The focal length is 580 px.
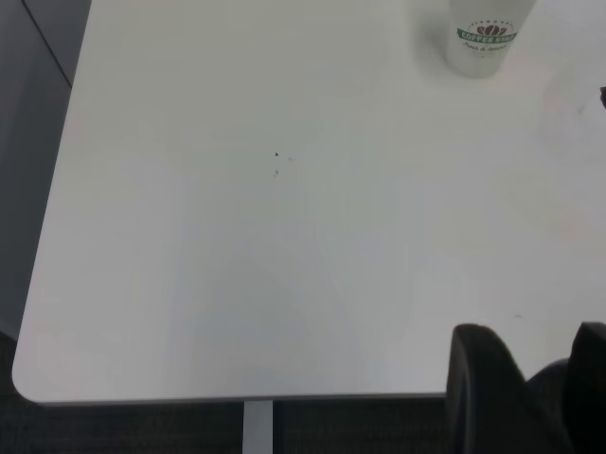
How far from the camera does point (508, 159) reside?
0.557 m

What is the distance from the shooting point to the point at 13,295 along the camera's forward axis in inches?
36.41

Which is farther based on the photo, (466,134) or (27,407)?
(27,407)

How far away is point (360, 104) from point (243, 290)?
0.231 metres

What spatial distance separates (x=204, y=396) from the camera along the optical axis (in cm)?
45.6

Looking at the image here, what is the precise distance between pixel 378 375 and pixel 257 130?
27.0cm

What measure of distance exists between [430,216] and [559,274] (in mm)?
119

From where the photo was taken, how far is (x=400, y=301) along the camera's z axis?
0.492m

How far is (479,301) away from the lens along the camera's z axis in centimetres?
49.0

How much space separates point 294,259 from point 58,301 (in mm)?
204

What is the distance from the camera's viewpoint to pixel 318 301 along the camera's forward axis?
0.493 metres

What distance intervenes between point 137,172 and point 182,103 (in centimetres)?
9.1

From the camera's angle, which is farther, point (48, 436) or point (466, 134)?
point (48, 436)

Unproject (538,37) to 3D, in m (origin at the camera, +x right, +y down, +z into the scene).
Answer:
(0.245, -0.211, 0.627)

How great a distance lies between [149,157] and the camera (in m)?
0.569

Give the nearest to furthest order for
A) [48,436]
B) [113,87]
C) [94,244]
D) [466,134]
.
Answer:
[94,244] → [466,134] → [113,87] → [48,436]

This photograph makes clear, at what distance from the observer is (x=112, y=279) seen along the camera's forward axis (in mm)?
509

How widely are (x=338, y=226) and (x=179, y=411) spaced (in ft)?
2.958

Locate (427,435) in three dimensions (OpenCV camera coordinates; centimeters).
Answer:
(25.0, 42.9, 124.0)

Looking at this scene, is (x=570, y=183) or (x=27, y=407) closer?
(x=570, y=183)

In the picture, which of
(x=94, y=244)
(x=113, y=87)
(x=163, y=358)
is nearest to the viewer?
(x=163, y=358)

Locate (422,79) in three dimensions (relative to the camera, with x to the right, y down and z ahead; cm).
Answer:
(11.8, -16.0, 60.5)

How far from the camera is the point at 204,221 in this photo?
0.534m
